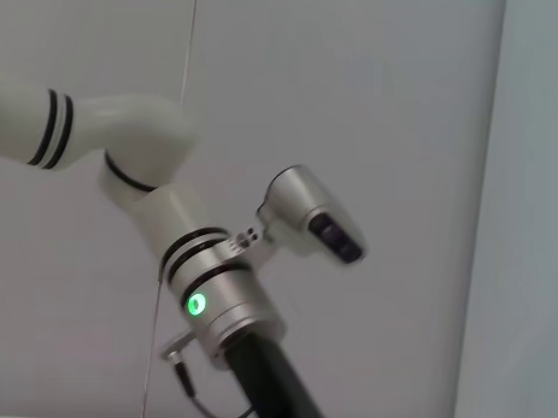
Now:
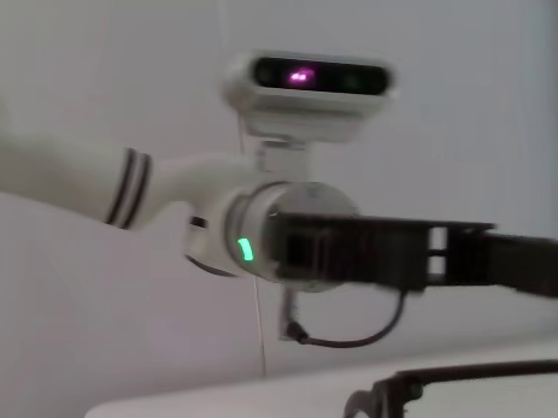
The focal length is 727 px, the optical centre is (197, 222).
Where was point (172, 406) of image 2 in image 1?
out of view
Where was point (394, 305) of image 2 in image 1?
hidden
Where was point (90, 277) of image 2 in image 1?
out of view
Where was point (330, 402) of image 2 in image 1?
out of view
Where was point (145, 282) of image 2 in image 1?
[39, 297]
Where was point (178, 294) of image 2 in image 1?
[72, 317]
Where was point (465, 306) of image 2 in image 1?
[350, 389]
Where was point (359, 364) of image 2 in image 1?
out of view
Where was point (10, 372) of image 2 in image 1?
out of view
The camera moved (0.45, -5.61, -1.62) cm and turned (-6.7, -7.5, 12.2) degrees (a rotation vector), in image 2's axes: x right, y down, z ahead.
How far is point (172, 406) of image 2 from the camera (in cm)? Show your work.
Match in image 1: out of view, so can't triangulate
Depth by eye ≈ 80.9 cm
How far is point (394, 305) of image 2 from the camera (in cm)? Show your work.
Match in image 1: hidden, so can't triangulate
Depth by eye ≈ 87.2 cm
